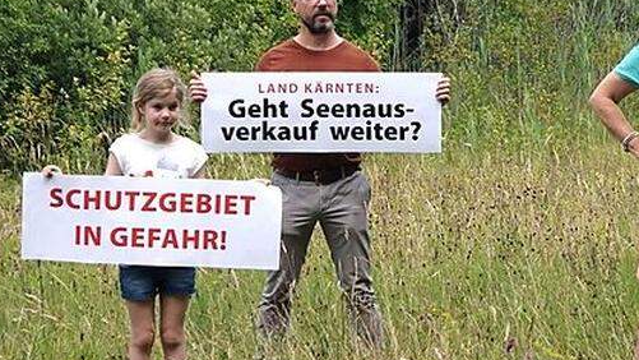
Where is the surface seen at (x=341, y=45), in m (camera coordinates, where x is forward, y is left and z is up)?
(8.08, -0.09, 0.58)

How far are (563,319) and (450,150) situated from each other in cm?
664

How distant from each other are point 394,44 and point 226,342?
18.8 meters

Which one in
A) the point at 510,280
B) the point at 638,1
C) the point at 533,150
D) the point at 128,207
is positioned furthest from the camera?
the point at 638,1

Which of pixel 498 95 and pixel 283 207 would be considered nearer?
pixel 283 207

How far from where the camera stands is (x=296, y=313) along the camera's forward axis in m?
8.92

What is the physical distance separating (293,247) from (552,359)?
1.20 meters

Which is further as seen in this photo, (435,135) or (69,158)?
(69,158)

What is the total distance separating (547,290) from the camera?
9.08 metres

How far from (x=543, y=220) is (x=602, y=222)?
1.09ft

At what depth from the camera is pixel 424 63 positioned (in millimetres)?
22995

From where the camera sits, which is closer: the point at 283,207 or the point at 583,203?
the point at 283,207

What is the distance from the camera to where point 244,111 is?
320 inches

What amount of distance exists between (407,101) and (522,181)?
161 inches

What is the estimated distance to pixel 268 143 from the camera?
8066mm

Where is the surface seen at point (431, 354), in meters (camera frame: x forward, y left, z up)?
(7.58, -0.46, -0.71)

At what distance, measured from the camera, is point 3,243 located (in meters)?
10.8

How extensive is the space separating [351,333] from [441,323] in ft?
1.62

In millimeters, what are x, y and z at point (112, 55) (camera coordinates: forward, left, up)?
(15280, 1676, 1014)

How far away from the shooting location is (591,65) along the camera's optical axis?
60.8 feet

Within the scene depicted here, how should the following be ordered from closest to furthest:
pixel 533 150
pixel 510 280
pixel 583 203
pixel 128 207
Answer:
pixel 128 207, pixel 510 280, pixel 583 203, pixel 533 150

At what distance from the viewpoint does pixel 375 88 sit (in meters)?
8.04

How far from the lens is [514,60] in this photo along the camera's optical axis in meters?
19.5
